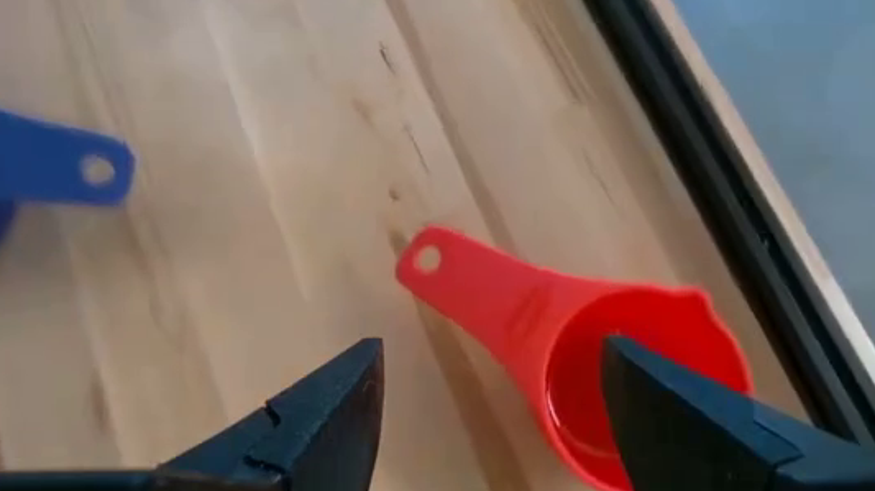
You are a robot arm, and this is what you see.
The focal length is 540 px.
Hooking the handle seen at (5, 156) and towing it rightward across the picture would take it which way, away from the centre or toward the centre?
Toward the centre
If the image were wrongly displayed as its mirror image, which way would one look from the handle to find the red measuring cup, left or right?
Left
